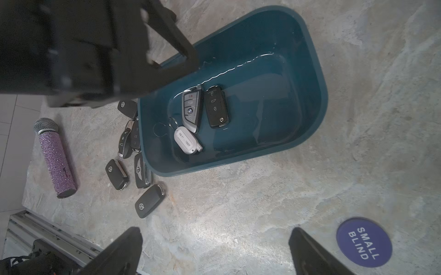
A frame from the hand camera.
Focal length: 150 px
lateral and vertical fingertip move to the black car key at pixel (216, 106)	Right 0.0 in, up 1.0 in.
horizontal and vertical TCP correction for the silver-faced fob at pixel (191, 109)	Left 1.7 in, up 0.6 in.
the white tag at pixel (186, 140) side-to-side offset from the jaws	Left 2.0 in.
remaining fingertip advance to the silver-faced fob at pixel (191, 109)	8.1 in.
